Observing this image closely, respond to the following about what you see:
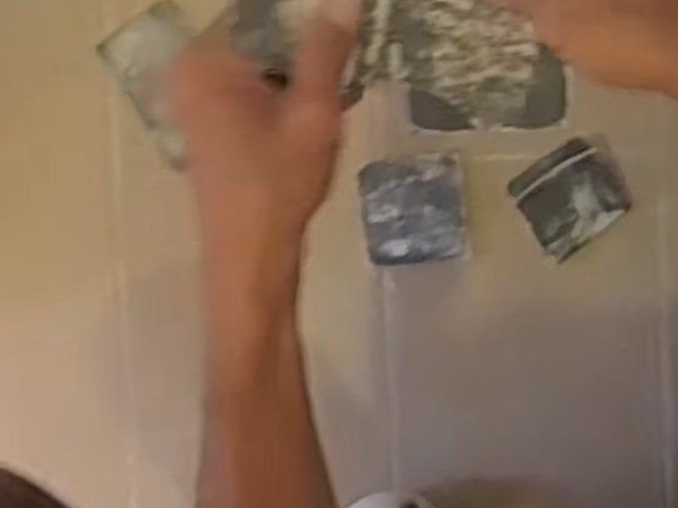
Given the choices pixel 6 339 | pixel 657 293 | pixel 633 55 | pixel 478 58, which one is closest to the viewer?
pixel 633 55

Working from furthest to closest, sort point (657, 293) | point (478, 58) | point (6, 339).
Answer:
point (6, 339), point (657, 293), point (478, 58)

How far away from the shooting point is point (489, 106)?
443 mm

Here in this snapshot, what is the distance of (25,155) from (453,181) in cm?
34.0

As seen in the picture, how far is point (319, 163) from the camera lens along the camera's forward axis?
0.411 metres

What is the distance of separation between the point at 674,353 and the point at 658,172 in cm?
13.3

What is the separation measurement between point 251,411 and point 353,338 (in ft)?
0.998

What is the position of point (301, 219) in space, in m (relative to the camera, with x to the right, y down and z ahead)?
(-0.016, -0.015, 0.411)

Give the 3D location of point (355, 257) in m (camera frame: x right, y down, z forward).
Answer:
(0.013, 0.003, 0.710)

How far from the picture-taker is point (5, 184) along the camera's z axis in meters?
0.773

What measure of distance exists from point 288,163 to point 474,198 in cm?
33.0

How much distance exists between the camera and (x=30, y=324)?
790 millimetres

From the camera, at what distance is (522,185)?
0.679 m

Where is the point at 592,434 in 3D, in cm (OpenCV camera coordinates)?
(19.0, 13.5, 70.3)

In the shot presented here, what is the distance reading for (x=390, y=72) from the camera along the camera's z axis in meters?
0.438

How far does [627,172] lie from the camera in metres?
0.679

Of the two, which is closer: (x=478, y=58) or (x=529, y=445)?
(x=478, y=58)

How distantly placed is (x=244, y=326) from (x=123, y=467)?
394mm

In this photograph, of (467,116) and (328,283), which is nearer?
(467,116)

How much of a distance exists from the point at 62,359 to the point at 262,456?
0.417 metres

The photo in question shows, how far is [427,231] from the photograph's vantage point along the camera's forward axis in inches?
27.57

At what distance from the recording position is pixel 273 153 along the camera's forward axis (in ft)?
1.317

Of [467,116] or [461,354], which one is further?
[461,354]
